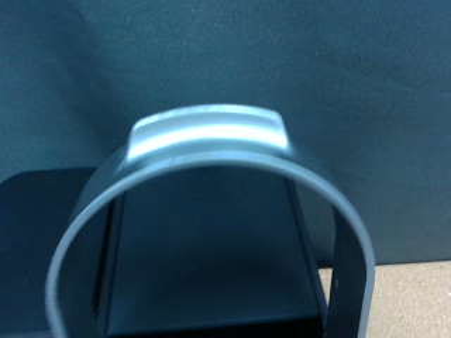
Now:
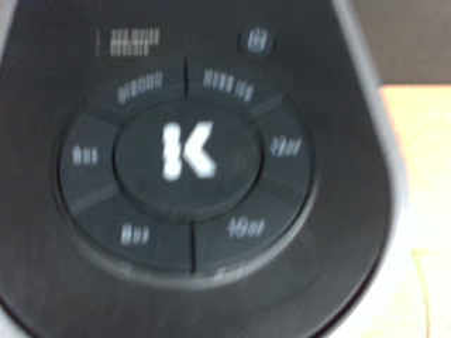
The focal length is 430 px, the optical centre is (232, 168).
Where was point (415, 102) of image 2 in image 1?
[432, 279]
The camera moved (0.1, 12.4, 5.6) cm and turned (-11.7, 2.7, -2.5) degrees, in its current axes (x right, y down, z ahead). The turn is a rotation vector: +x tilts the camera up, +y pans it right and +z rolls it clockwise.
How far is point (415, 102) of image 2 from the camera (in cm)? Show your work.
Match in image 1: (432, 279)
Lens distortion: small
Without the rotation = (432, 279) rotated by (11.7, -2.7, 2.5) degrees = (399, 195)
Shift in y = 195 - 102 = 93 px
Pixels from centre = 195 - 168 = 27 px
Depth = (focal length × move down - pixels from centre × move ahead) / shift = (430 × 12.4 - 27 × 5.6) / 93 = (5332 - 151.2) / 93 = 5180.8 / 93 = 55.7 cm
